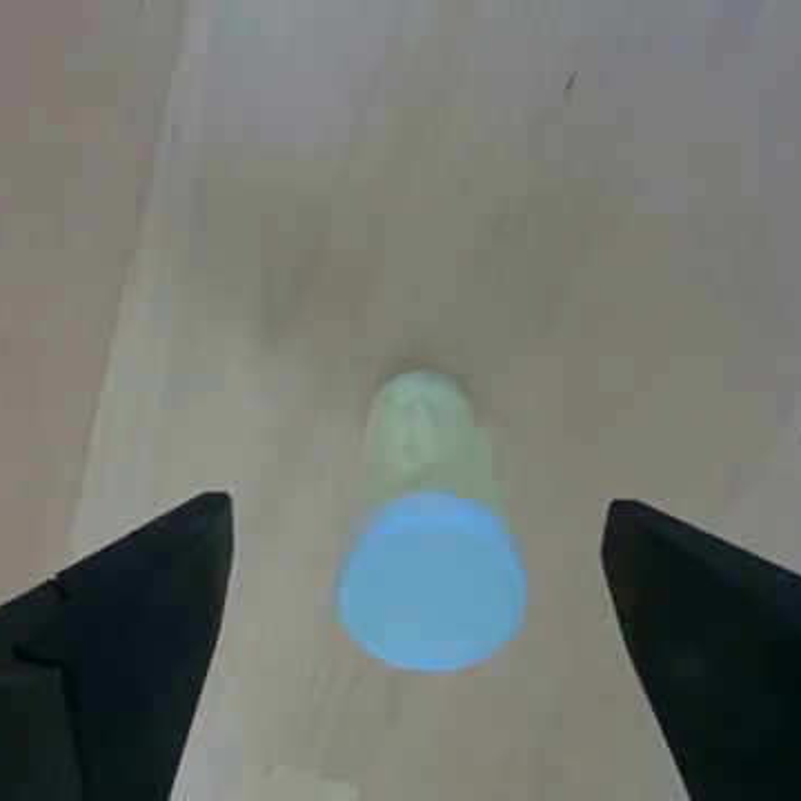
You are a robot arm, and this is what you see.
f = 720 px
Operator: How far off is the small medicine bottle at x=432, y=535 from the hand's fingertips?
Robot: 13 mm
